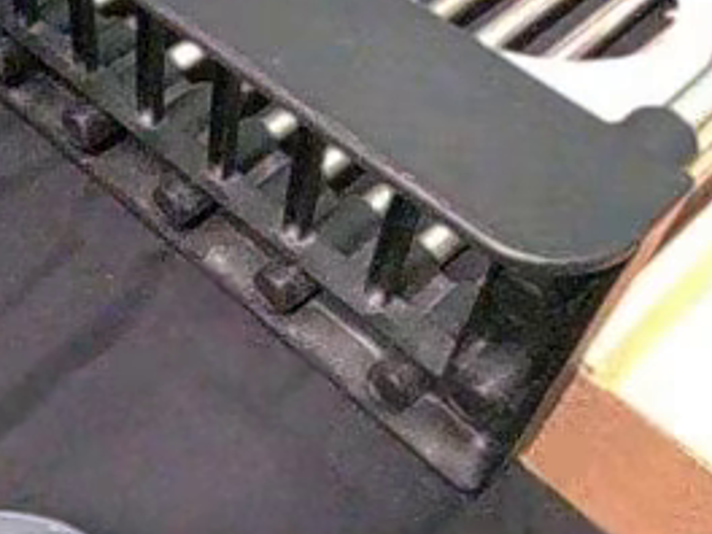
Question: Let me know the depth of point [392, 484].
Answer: 21.6 cm

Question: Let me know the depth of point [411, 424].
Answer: 22.1 cm

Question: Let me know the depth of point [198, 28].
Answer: 16.2 cm

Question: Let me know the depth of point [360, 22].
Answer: 16.6 cm

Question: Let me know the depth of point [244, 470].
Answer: 21.3 cm

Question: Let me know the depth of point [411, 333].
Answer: 21.2 cm

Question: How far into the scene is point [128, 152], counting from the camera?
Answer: 25.5 cm

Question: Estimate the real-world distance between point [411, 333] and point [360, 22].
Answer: 6.9 cm

